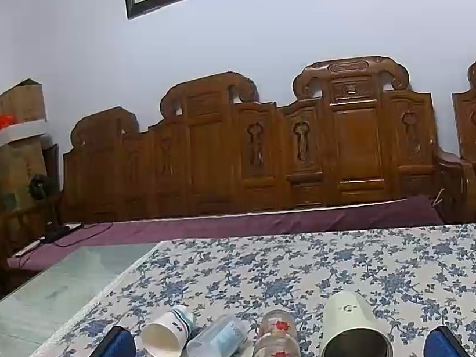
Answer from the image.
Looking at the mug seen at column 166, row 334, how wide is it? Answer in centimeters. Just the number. 6.3
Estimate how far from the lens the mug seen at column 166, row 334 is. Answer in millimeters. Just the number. 516
